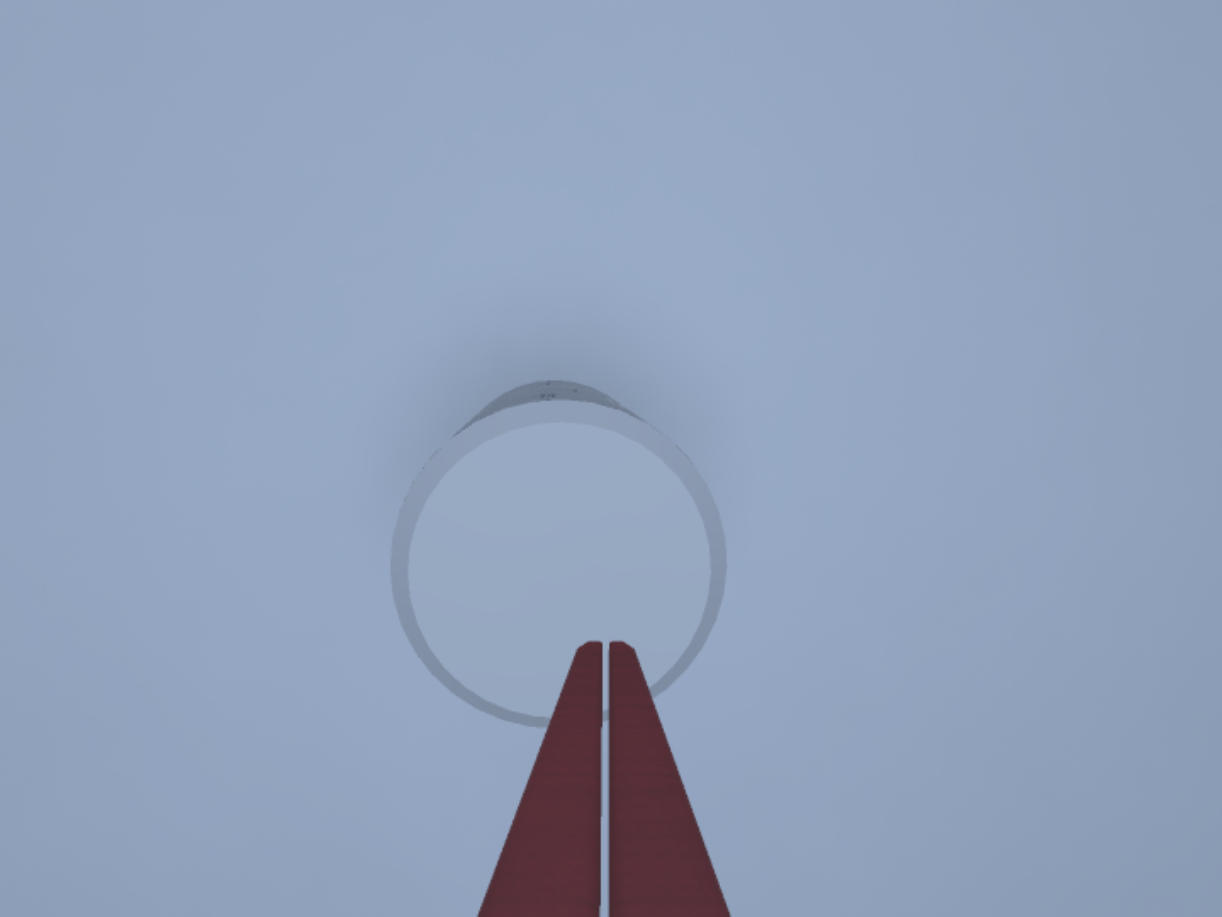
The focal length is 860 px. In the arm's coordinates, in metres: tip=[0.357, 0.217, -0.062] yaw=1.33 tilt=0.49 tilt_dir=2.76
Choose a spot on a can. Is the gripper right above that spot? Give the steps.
Can: at (555, 551)
Going straight down, the gripper lands at: (592, 587)
Gap right in the picture ≈ -0.007 m
Gap up in the picture ≈ 0.008 m
Picture right, in the arm's axes = (cos(yaw), sin(yaw)) = (cos(1.33), sin(1.33)) = (0.238, 0.971)
Picture up, in the arm's axes = (-sin(yaw), cos(yaw)) = (-0.971, 0.238)
Move = gap right * picture right + gap up * picture up = -0.007 * (0.238, 0.971) + 0.008 * (-0.971, 0.238) = (-0.009, -0.005) m
Goal = tip + move = (0.357, 0.217) + (-0.009, -0.005) = (0.348, 0.212) m
Distance to move = sqrt((-0.009)^2 + (-0.005)^2) = 0.010 m
Lined up (within 0.02 m)? 0.010 < 0.02, so yes
